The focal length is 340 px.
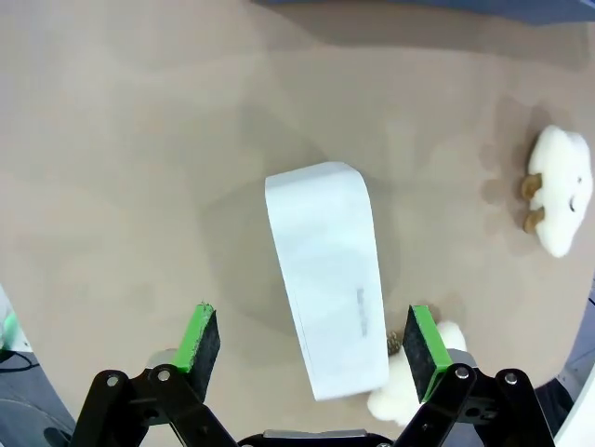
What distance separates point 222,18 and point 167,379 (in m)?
0.189

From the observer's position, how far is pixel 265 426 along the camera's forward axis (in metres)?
0.265

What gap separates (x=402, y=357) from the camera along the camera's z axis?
0.238 meters

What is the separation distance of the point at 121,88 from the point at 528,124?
0.282 m

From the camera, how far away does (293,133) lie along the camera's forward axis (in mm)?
195

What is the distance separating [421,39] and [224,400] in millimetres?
305

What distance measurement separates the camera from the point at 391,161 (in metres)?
0.204

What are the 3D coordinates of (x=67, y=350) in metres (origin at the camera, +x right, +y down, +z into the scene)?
(-0.199, 0.104, 0.231)

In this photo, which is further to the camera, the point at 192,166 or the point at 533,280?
the point at 533,280

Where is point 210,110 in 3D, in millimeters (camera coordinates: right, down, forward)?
(-52, -71, 187)

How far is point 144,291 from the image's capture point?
0.218 m

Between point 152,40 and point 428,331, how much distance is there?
0.212 m

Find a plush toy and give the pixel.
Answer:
[409,386]

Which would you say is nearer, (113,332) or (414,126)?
(414,126)

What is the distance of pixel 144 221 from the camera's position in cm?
20.4

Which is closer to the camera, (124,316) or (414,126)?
(414,126)

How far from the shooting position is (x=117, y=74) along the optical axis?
17.5cm

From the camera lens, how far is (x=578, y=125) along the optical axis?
20.3 cm
